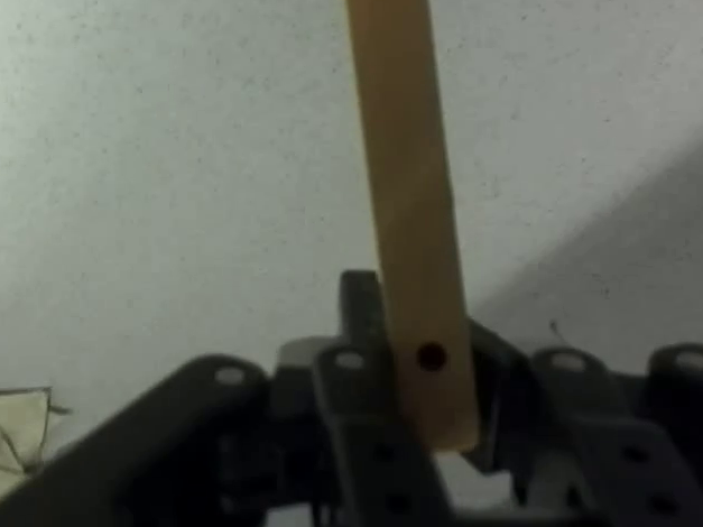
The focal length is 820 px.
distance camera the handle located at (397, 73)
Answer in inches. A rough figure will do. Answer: I'd say 5 inches.
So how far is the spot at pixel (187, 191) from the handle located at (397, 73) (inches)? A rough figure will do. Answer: Roughly 13 inches in a straight line.
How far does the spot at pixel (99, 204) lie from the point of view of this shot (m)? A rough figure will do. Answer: Maybe 0.42 metres.
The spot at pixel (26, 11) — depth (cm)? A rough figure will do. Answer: It's roughly 33 centimetres from the lens.
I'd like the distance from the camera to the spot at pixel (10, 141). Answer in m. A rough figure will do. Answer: It's 0.38 metres away.
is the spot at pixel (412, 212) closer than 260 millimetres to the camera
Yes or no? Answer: Yes
